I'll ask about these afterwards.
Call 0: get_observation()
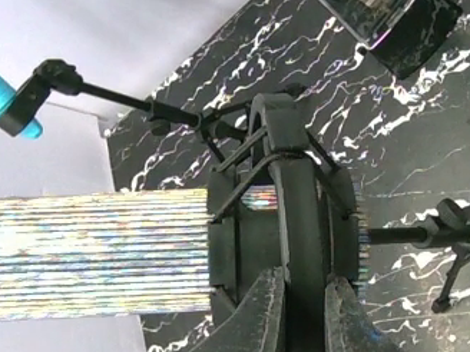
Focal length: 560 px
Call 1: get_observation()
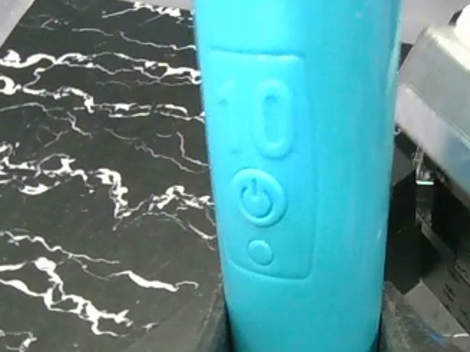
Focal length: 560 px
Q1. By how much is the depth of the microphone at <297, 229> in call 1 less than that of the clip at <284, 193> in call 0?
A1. 47 millimetres

